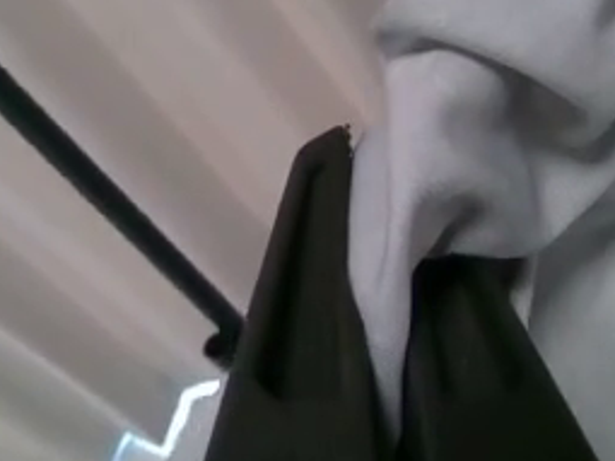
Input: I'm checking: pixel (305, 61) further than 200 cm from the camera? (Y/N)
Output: N
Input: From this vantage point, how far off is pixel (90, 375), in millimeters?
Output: Somewhere near 1514 mm.
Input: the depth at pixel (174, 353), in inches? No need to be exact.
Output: It's roughly 60 in from the lens.
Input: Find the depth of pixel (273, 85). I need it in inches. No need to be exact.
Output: Depth: 48 in.
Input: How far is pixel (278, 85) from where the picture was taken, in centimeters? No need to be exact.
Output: It's roughly 122 cm from the lens.
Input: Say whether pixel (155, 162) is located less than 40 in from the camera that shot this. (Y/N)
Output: N
